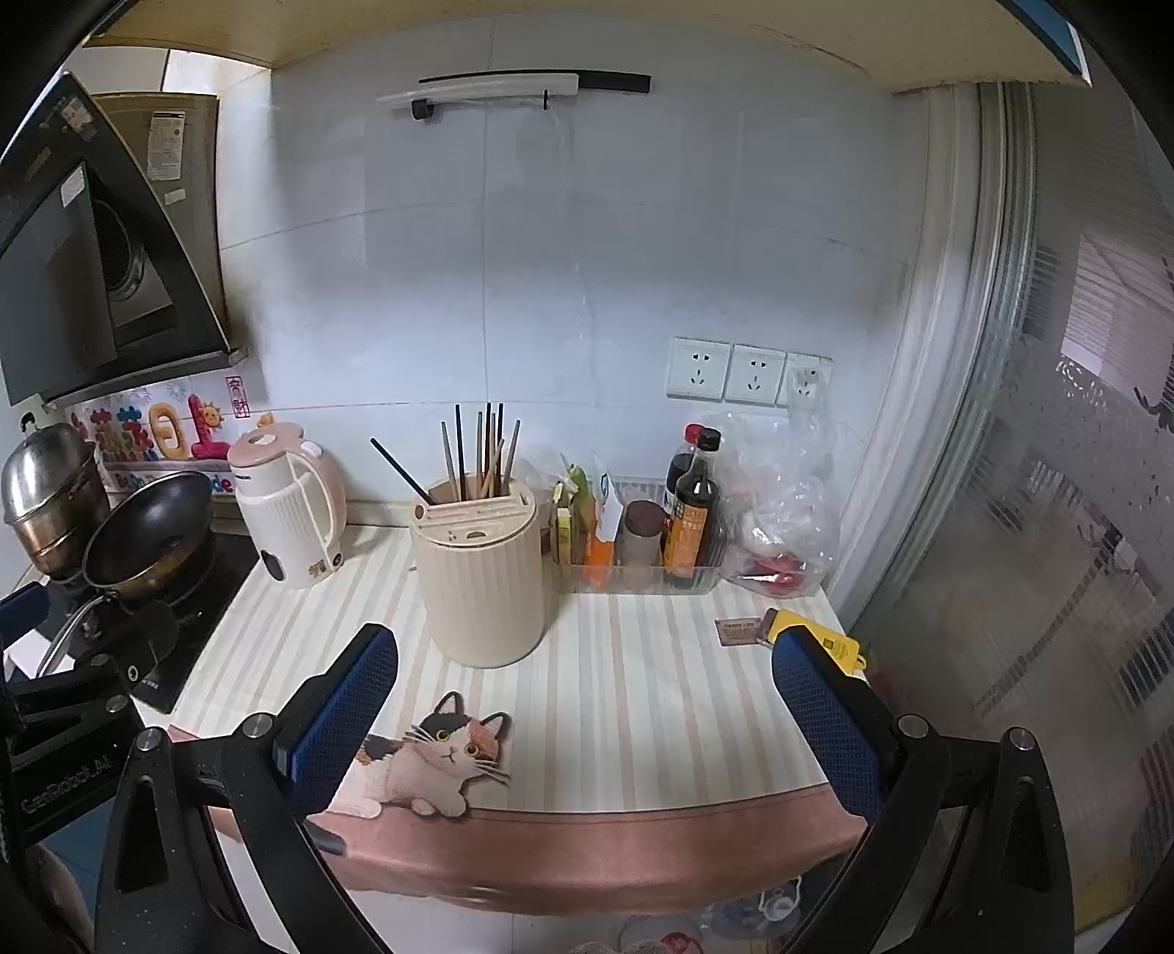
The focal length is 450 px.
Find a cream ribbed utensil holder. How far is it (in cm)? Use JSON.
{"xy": [482, 578], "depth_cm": 46.8}
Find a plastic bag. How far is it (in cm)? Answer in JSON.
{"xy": [786, 514], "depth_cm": 65.6}
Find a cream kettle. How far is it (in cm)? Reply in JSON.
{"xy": [290, 507], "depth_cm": 52.8}
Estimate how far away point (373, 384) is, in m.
0.617
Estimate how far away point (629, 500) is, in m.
0.718
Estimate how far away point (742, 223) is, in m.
0.508
